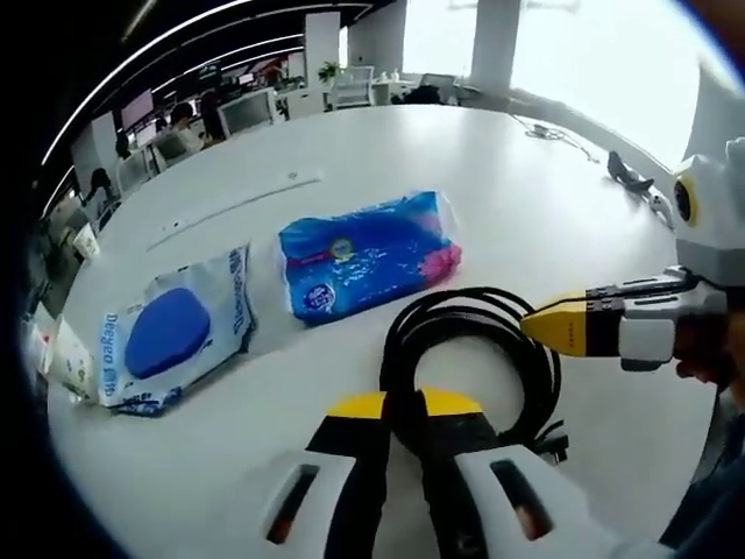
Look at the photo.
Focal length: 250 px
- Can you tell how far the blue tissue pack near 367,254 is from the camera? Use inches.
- 7.5 in
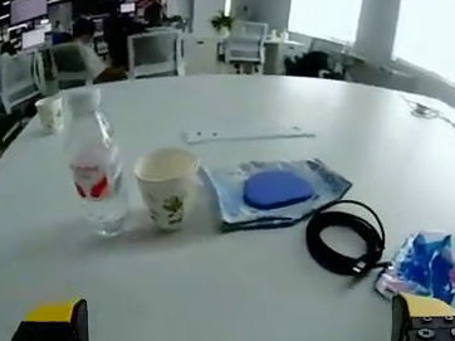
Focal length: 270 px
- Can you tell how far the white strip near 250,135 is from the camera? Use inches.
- 22.1 in
